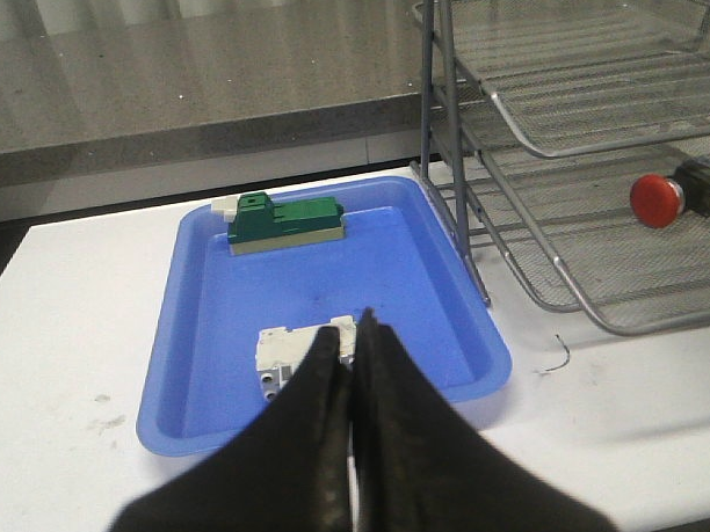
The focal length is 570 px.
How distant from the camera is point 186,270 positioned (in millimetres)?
539

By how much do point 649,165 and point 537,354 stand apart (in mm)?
325

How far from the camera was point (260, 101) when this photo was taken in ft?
2.295

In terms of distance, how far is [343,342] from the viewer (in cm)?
41.7

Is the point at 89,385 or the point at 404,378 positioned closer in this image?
the point at 404,378

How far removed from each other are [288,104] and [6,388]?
41.1 centimetres

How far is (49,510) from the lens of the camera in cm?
37.8

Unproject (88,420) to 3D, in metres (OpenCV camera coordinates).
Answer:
(-0.199, 0.115, 0.436)

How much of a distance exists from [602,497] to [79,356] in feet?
1.359

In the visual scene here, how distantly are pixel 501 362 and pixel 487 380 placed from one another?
1.9 cm

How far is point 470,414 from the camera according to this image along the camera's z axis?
0.403 m

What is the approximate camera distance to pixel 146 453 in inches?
15.95

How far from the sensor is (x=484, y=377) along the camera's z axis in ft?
1.288

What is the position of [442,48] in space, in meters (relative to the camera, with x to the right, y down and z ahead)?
(0.072, -0.180, 0.462)

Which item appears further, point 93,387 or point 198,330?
point 198,330

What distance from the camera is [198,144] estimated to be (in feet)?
2.194

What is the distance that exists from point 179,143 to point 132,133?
51 mm

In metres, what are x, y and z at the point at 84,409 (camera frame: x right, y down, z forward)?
(-0.207, 0.109, 0.445)

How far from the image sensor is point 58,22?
3.802 feet

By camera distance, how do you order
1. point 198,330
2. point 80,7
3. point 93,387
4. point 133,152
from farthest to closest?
point 80,7 → point 133,152 → point 198,330 → point 93,387

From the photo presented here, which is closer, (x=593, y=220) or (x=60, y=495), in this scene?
(x=60, y=495)

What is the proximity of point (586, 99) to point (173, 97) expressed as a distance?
1.725 feet

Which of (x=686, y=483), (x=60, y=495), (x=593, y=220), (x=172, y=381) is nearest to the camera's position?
(x=686, y=483)
